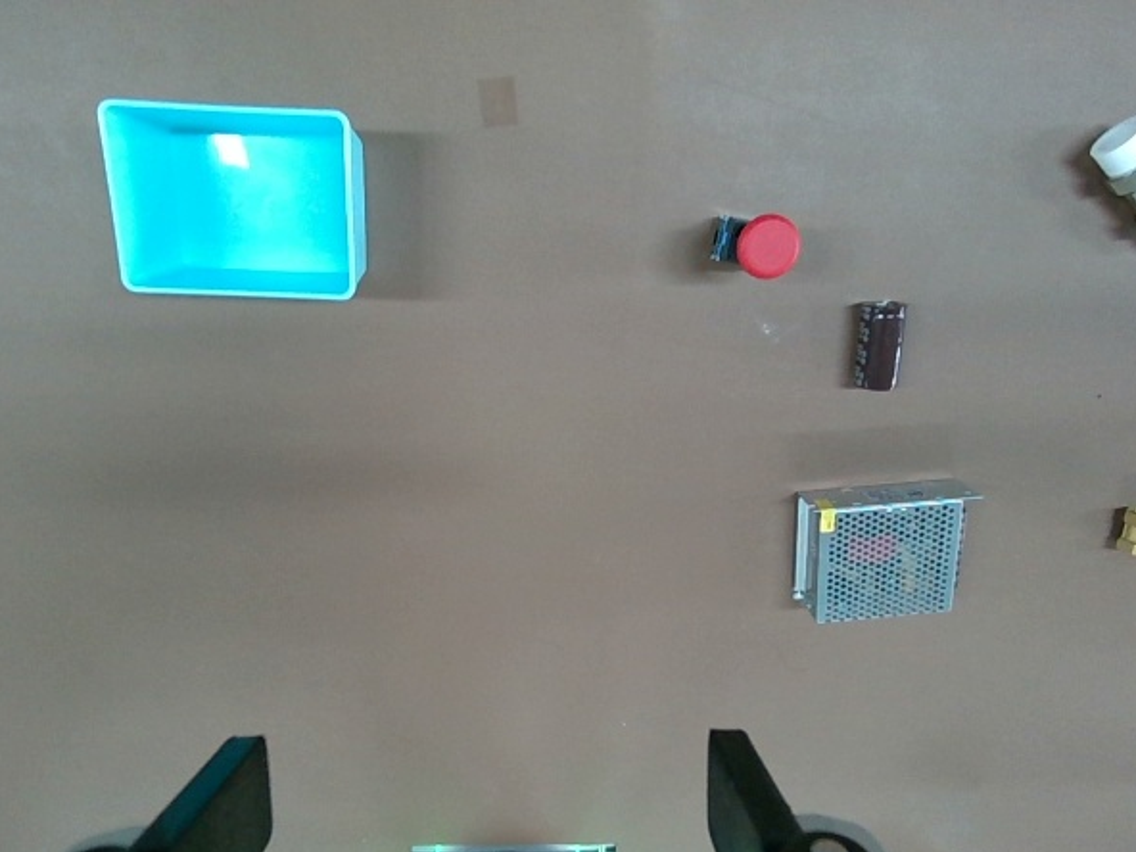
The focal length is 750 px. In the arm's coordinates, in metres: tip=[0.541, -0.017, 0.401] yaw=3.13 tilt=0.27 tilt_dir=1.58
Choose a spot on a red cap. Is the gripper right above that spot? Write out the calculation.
Red cap: at (770, 240)
Spot straight below the gripper: (520, 360)
Offset right in the picture ≈ 0.157 m
Offset up in the picture ≈ 0.086 m
Picture right, in the arm's axes = (cos(yaw), sin(yaw)) = (cos(3.13), sin(3.13)) = (-1.000, 0.012)
Picture up, in the arm's axes = (-sin(yaw), cos(yaw)) = (-0.012, -1.000)
Move = offset right × picture right + offset up × picture up = 0.157 × (-1.000, 0.012) + 0.086 × (-0.012, -1.000) = (-0.158, -0.084) m
Target = tip + move = (0.541, -0.017) + (-0.158, -0.084) = (0.383, -0.101) m
Length of the move = √((-0.158)² + (-0.084)²) = 0.179 m
Lined up (within 0.02 m)? 0.179 ≥ 0.02, so no
